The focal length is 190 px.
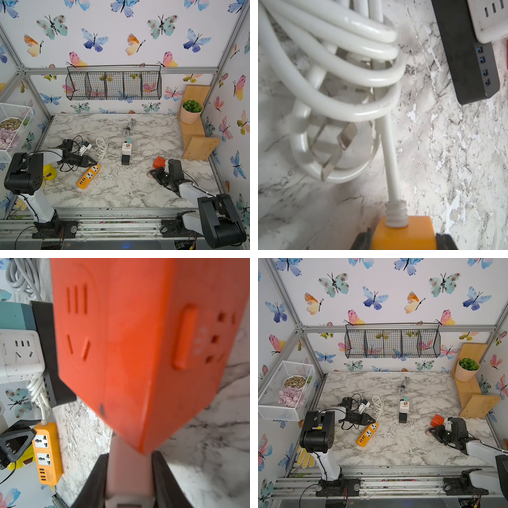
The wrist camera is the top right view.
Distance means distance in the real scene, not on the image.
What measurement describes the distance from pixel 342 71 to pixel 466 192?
0.182m

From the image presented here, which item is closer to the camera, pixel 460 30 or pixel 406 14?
pixel 406 14

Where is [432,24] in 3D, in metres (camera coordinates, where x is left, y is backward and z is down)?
(-0.050, -0.189, -0.092)

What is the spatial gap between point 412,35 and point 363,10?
94 millimetres

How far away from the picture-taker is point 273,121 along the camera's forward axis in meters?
0.096

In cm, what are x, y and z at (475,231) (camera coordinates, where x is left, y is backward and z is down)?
(-10.5, -20.2, 11.3)

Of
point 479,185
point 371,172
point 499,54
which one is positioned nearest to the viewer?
point 371,172

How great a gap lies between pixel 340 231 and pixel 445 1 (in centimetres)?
20.5

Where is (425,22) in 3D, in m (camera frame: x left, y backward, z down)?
(-0.041, -0.181, -0.089)

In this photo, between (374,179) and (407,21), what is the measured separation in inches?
4.88

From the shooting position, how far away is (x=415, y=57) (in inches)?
6.53

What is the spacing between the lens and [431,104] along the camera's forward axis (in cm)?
17.4

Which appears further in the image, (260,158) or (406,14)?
(406,14)

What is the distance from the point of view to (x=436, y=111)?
0.586 feet

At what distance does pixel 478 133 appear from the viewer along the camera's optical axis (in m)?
0.226

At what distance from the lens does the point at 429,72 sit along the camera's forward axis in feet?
0.579

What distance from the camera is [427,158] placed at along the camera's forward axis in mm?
163

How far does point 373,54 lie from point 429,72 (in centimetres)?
10.6

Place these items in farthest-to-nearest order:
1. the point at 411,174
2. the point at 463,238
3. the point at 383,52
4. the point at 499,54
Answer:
the point at 499,54 → the point at 463,238 → the point at 411,174 → the point at 383,52

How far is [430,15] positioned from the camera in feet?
0.614

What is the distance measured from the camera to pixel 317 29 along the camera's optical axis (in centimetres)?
7.8

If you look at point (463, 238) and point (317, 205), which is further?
point (463, 238)

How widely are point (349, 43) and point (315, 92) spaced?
23 mm
